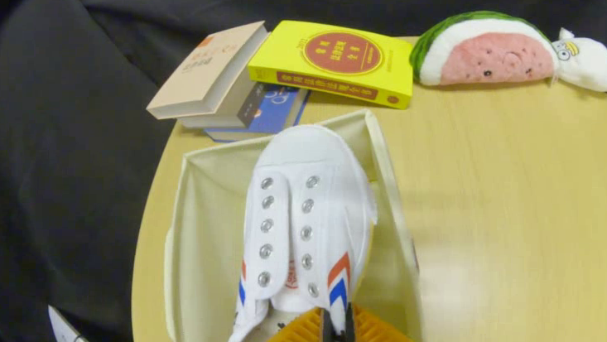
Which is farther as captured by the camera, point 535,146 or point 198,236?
point 535,146

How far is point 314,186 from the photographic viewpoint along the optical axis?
15.5cm

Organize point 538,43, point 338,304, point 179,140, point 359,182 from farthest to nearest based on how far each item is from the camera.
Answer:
point 179,140 > point 538,43 > point 359,182 > point 338,304

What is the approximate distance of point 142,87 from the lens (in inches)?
29.47

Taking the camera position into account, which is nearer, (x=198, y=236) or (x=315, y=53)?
(x=198, y=236)

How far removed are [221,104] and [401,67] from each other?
29.9cm

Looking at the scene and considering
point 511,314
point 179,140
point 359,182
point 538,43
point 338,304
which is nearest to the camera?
point 338,304

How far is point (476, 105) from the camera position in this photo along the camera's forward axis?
363 millimetres

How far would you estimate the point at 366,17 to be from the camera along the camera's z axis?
1.804 feet

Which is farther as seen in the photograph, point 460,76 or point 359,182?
point 460,76

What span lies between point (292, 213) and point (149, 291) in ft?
1.373

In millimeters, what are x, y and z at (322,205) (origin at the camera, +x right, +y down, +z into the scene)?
(10, 22, 147)

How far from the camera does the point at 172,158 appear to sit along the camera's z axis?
0.540 m

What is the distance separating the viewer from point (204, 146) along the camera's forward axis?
515mm

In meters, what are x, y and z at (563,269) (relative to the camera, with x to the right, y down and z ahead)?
(0.321, 0.139, 0.188)

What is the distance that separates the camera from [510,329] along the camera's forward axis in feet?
0.599

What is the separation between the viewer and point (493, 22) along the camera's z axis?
275mm

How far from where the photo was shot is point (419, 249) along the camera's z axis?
0.926 ft

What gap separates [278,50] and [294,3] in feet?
0.935

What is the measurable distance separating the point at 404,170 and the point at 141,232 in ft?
1.686

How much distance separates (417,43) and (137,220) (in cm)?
96.9

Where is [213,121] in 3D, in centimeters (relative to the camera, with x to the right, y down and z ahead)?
(-15.7, -9.8, 43.5)

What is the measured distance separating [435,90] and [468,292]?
1.203ft
